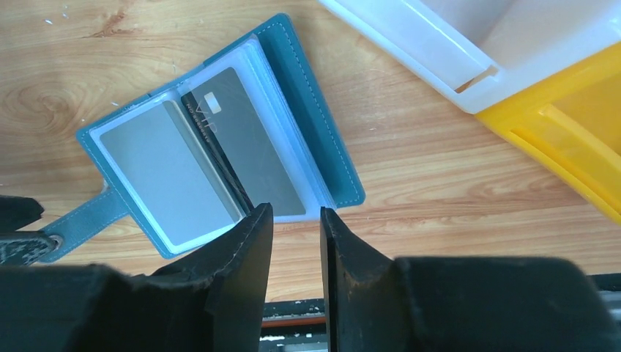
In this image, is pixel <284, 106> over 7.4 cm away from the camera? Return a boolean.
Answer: True
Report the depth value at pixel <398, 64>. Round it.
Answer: Somewhere near 18 cm.
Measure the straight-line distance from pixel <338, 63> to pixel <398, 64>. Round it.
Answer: My estimate is 3 cm.
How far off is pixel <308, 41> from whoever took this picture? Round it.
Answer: It's roughly 18 cm from the lens.
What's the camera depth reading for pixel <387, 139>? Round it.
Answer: Its depth is about 19 cm.
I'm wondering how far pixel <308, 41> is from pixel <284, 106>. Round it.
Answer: They're about 5 cm apart.
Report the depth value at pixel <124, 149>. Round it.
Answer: Around 19 cm.
